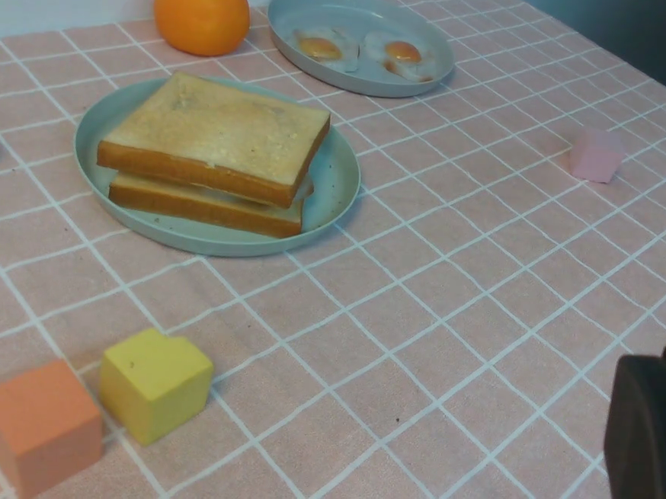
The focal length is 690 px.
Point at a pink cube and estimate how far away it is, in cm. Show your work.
Pixel: (597, 155)
Edges: (571, 150), (622, 160)
Size in pixels = √((622 - 571)² + (160 - 150)²) = 52 px
True size ≈ 4.4 cm
Distance = focal length · true size / size in pixels = 690 · 4.4 / 52 = 58.4 cm
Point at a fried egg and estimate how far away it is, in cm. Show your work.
Pixel: (404, 55)
Edges: (363, 39), (435, 70)
Size in pixels = √((435 - 363)² + (70 - 39)²) = 78 px
True size ≈ 8.0 cm
Distance = focal length · true size / size in pixels = 690 · 8.0 / 78 = 70.8 cm
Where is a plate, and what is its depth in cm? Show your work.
Pixel: (305, 8)
Edges: (268, 10), (448, 74)
Size in pixels = √((448 - 268)² + (74 - 10)²) = 191 px
True size ≈ 18.2 cm
Distance = focal length · true size / size in pixels = 690 · 18.2 / 191 = 65.7 cm
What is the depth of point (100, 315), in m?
0.366
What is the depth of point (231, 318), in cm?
38.8
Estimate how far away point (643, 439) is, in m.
0.097
